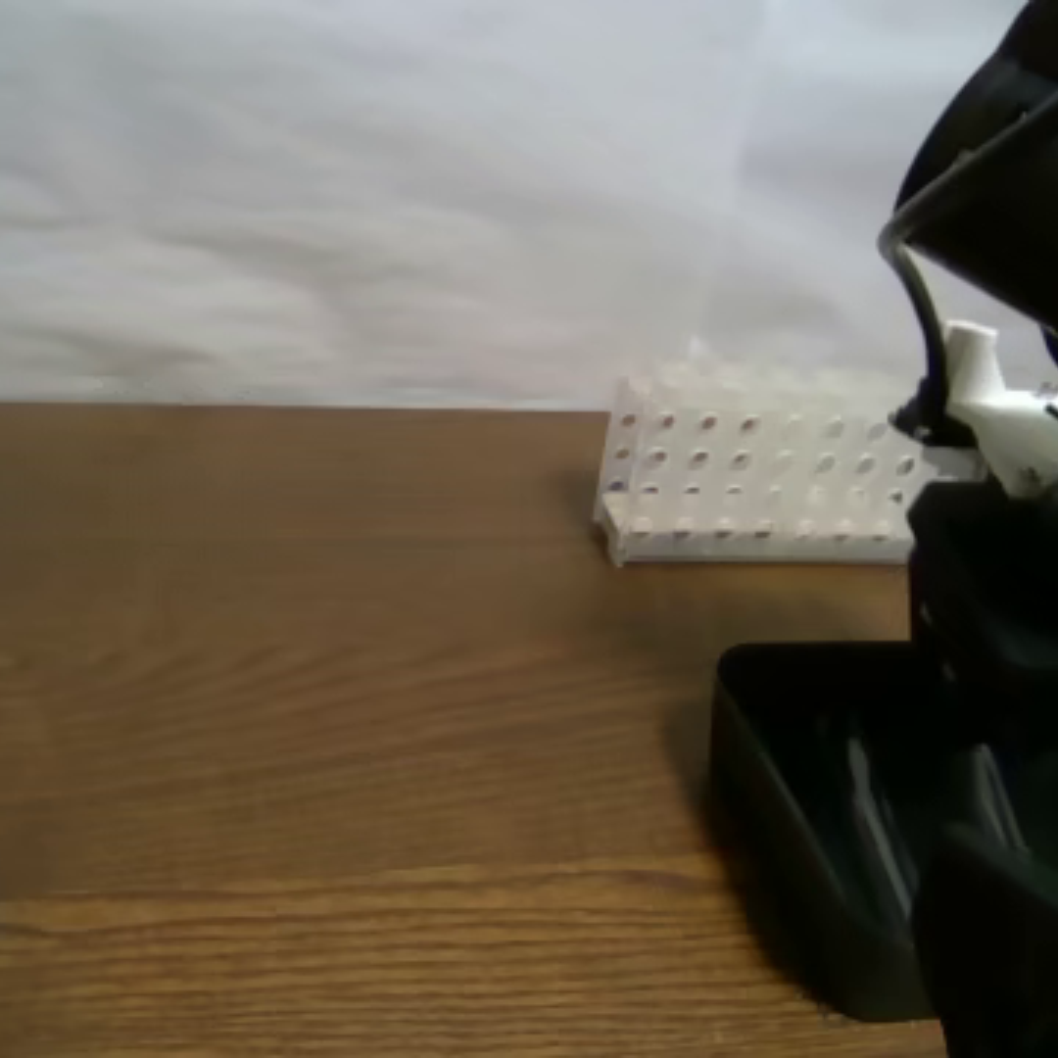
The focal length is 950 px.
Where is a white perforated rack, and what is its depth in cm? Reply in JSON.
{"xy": [762, 471], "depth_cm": 48.4}
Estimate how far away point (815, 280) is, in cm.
63.8
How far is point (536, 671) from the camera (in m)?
0.408
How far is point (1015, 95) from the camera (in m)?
0.224
